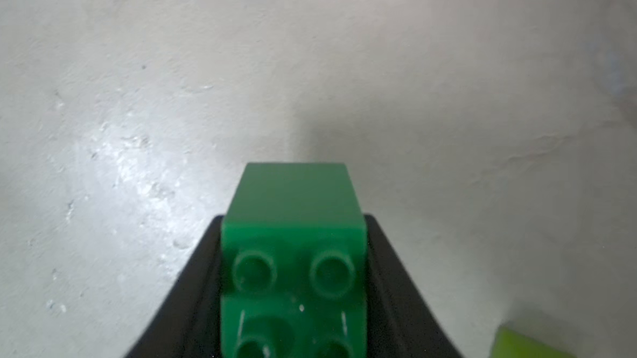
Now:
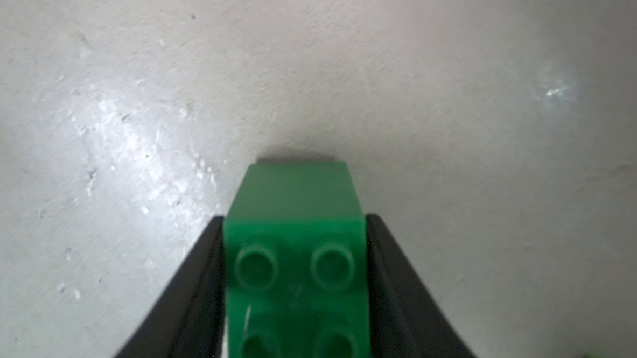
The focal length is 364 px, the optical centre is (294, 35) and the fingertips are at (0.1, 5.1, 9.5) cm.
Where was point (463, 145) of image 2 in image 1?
[374, 153]
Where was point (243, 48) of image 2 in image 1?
[186, 88]
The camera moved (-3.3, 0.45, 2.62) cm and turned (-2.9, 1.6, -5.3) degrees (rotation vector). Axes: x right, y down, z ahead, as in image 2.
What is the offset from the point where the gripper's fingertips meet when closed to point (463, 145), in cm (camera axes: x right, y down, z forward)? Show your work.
Match in image 1: (374, 153)
Lens distortion: small
Without the rotation = (374, 153) rotated by (2.9, -1.6, 5.3) degrees = (352, 139)
Disparity in x = 352 - 463 = -111 px
Pixels from centre = 352 - 294 = 58 px
Depth = (focal length × move right - pixels from centre × move ahead) / disparity = (364 × (-3.3) - 58 × 2.62) / (-111) = (-1201.2 - 151.96) / (-111) = -1353.16 / (-111) = 12.2 cm
Right of the camera ≈ 5.7 cm
Down from the camera ≈ 3.5 cm
Offset = (right, down, depth) - fingertips = (5.7, 3.5, 12.2) - (0.1, 5.1, 9.5) = (5.6, -1.6, 2.7) cm
Would the fingertips close on that exact spot? no
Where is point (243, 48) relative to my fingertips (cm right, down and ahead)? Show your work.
Match in image 1: (186, 88)
Lens distortion: small
Without the rotation = (186, 88) rotated by (2.9, -1.6, 5.3) degrees = (172, 59)
Disparity in x = 172 - 243 = -71 px
Pixels from centre = 172 - 294 = -122 px
Depth = (focal length × move right - pixels from centre × move ahead) / disparity = (364 × (-3.3) - (-122) × 2.62) / (-71) = (-1201.2 - (-319.64)) / (-71) = -881.56 / (-71) = 12.4 cm
Right of the camera = (x - centre x) × depth / focal length = (243 - 294) × 12.4 / 364 = -1.7 cm
Down from the camera = (y - centre y) × depth / focal length = (48 - 35) × 12.4 / 364 = 0.4 cm
Offset = (right, down, depth) - fingertips = (-1.7, 0.4, 12.4) - (0.1, 5.1, 9.5) = (-1.8, -4.7, 2.9) cm
Would the fingertips close on that exact spot? no
